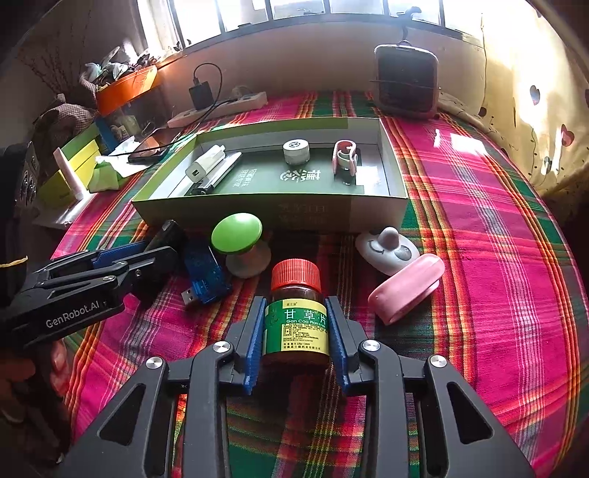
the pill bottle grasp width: 0.029 m
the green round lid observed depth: 0.136 m
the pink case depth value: 0.106 m
